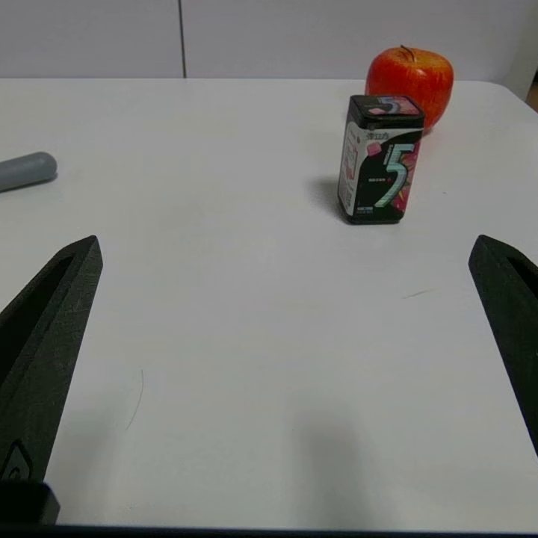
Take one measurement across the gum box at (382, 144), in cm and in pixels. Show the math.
True size ≈ 8.9 cm
Opposite edges: (371, 224), (389, 95)
Apparent size = √((389 - 371)² + (224 - 95)²) = 130 px
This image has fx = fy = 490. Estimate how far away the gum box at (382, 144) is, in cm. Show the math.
Depth = focal length × true size / apparent size = 490 × 8.9 / 130 = 33.5 cm
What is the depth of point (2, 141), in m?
0.478
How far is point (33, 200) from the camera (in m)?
0.387
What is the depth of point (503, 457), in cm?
21.4
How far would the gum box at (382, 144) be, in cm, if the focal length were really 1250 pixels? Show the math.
Depth = focal length × true size / apparent size = 1250 × 8.9 / 130 = 85.6 cm
